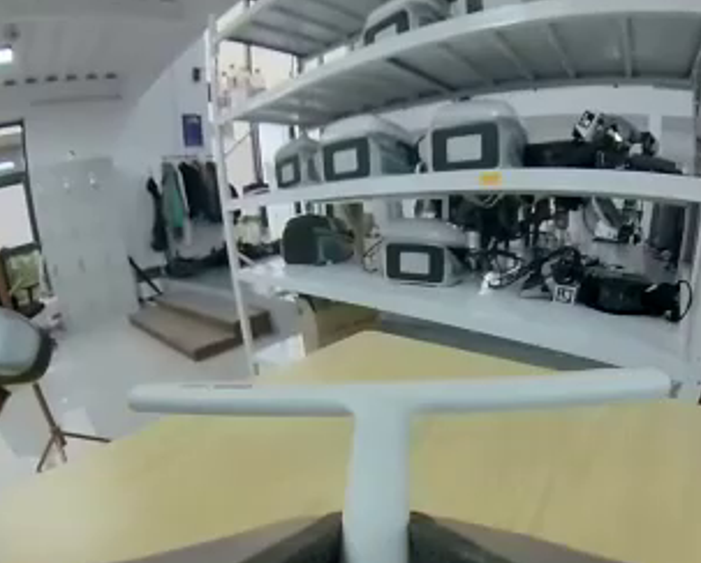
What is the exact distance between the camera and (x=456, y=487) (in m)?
0.238

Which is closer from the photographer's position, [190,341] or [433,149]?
[433,149]

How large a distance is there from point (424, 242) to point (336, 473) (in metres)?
1.101

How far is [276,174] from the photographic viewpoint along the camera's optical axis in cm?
184.1

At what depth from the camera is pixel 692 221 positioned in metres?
0.921

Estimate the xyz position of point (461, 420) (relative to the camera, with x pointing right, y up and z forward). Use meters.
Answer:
(0.115, -0.142, 0.331)

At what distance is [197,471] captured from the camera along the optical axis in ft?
0.928

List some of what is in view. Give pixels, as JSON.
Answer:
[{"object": "squeegee", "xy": [378, 443]}]

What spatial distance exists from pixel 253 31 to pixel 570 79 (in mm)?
1417

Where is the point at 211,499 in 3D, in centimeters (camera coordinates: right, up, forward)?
(-11.9, -17.5, 24.6)

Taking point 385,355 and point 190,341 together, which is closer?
point 385,355

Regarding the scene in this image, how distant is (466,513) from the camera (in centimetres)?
21.1

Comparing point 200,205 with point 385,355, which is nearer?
point 385,355

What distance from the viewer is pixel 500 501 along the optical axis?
0.217m

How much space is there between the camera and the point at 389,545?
0.089m

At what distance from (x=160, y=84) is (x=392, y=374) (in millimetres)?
5510

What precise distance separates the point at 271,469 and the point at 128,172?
5048mm

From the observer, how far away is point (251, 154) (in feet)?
19.381
